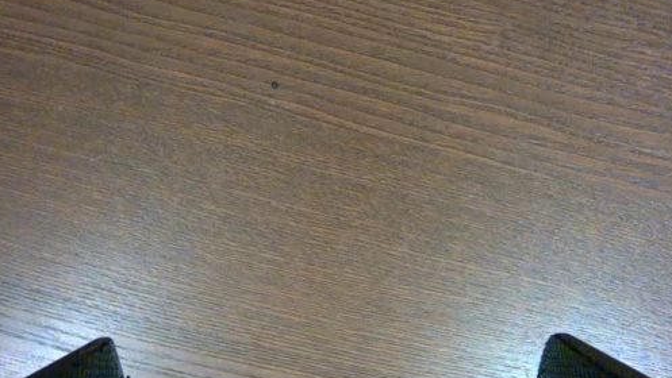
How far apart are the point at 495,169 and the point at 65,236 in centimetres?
23.3

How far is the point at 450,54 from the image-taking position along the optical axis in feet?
0.684

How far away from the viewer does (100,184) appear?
0.235 metres

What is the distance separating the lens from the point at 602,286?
8.68 inches

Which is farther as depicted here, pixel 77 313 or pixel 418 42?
pixel 77 313

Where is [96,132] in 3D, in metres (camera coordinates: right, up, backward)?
(-0.125, 0.029, -0.230)

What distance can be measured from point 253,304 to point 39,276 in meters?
0.125

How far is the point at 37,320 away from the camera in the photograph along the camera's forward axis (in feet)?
0.830

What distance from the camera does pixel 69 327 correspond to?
0.826 feet

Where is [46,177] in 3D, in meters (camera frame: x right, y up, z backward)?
(-0.157, 0.006, -0.237)

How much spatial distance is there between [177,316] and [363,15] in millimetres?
188

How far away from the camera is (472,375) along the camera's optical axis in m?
0.235

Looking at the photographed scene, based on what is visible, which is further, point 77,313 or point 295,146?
point 77,313

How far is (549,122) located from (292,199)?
5.15 inches

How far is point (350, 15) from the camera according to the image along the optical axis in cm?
21.0

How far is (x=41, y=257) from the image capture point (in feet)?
0.806

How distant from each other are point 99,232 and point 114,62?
0.300ft

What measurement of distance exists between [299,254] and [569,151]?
0.471ft

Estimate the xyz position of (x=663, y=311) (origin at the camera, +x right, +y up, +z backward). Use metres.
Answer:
(0.167, -0.063, -0.220)

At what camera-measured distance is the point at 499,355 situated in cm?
23.2
